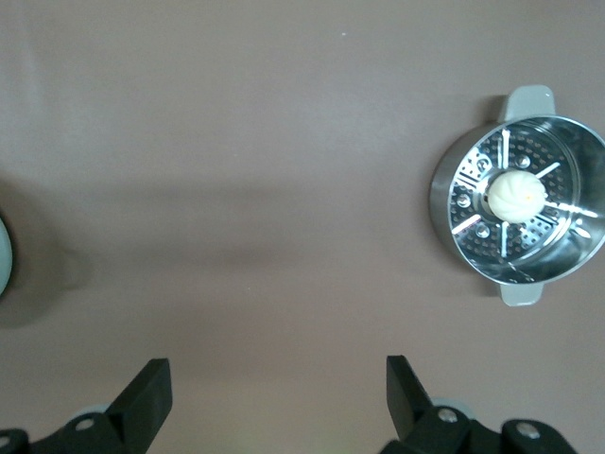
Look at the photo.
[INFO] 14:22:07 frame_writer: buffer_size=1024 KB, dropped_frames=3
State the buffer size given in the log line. 1024 KB
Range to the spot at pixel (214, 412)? 65.4 cm
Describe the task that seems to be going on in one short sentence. A robot gripper seems to be handling a white bun-like item and a metal steamer basket, perhaps placing it in or taking it out.
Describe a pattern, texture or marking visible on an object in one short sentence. The bottom of the round metal container is perforated with many small holes and a few slots.
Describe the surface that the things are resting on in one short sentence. They are on a plain, smooth, beige-grey surface with soft shadows.
